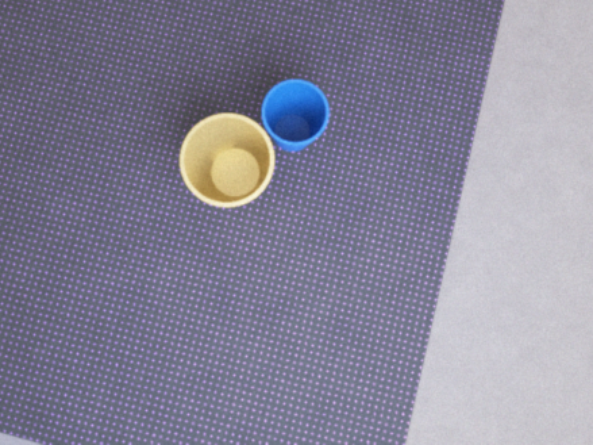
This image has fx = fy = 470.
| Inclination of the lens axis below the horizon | 87 degrees |
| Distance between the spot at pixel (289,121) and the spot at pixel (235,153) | 0.08 m |
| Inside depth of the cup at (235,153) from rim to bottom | 0.10 m |
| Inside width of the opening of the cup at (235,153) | 0.09 m |
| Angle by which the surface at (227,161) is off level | 0 degrees |
